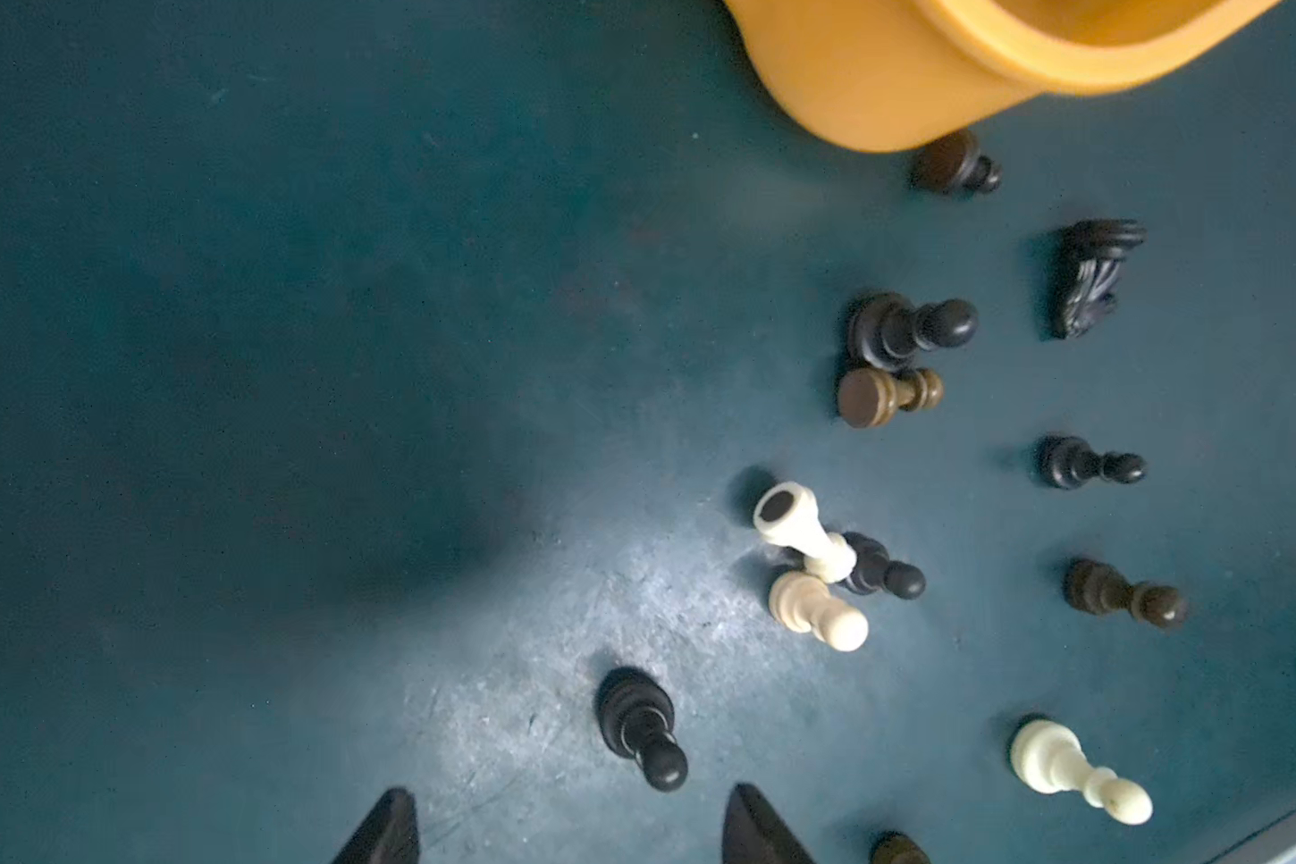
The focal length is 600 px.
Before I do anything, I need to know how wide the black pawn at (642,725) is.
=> 1.9 centimeters
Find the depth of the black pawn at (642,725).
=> 15.6 centimeters
